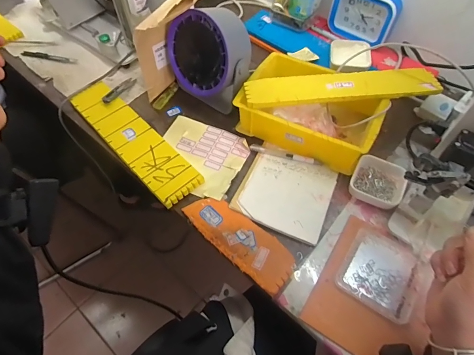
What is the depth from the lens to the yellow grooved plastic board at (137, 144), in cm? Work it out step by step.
Opposite edges: (87, 88), (186, 195)
Real span across the line of sight ~ 28.1 cm
Apparent span = sqrt((186 - 87)**2 + (195 - 88)**2) = 146 px
Focal length ~ 310 px
Distance from the camera = focal length * real span / apparent span = 310 * 28.1 / 146 = 59.7 cm
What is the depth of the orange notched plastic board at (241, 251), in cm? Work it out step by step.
Opposite edges: (195, 201), (288, 280)
Real span across the line of sight ~ 19.1 cm
Apparent span = sqrt((288 - 195)**2 + (280 - 201)**2) = 122 px
Distance from the camera = focal length * real span / apparent span = 310 * 19.1 / 122 = 48.5 cm
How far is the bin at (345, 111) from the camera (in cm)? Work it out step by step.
Opposite edges: (241, 87), (375, 140)
Real span across the line of sight ~ 26.9 cm
Apparent span = sqrt((375 - 241)**2 + (140 - 87)**2) = 144 px
Distance from the camera = focal length * real span / apparent span = 310 * 26.9 / 144 = 57.9 cm
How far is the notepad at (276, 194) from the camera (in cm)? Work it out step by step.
Opposite edges: (243, 179), (326, 212)
Real span across the line of sight ~ 15.4 cm
Apparent span = sqrt((326 - 243)**2 + (212 - 179)**2) = 89 px
Distance from the camera = focal length * real span / apparent span = 310 * 15.4 / 89 = 53.6 cm
